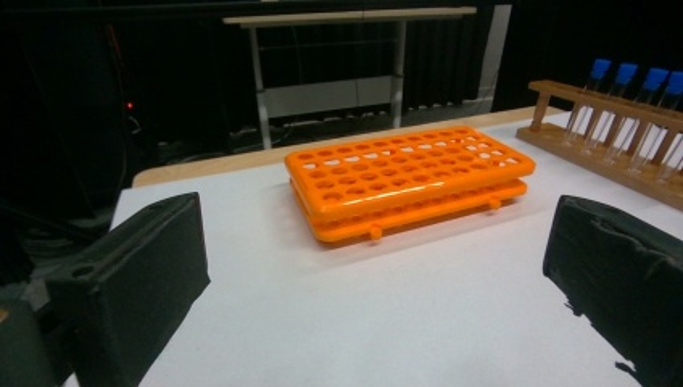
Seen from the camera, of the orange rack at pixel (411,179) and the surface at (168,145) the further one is the surface at (168,145).
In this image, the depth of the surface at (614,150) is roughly 18.0 inches.
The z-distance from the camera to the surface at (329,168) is 14.1 inches.
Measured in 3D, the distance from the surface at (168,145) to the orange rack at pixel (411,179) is 79.6 inches.
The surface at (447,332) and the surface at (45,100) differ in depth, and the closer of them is the surface at (447,332).
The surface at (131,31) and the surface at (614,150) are 80.9 inches apart.
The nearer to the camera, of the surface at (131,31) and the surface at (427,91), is the surface at (131,31).
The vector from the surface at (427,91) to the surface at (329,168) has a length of 94.3 inches.
